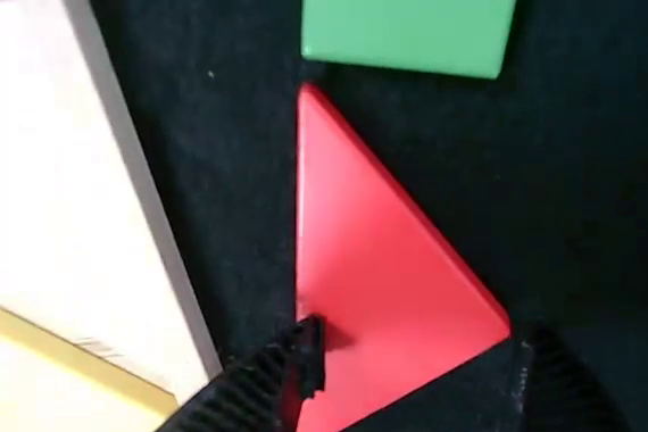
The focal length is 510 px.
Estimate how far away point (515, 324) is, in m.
0.13
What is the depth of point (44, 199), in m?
0.11
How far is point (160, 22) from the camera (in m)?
0.10
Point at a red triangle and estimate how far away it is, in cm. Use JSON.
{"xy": [384, 295], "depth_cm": 12.1}
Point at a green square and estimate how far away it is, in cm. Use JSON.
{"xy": [409, 33], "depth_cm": 8.8}
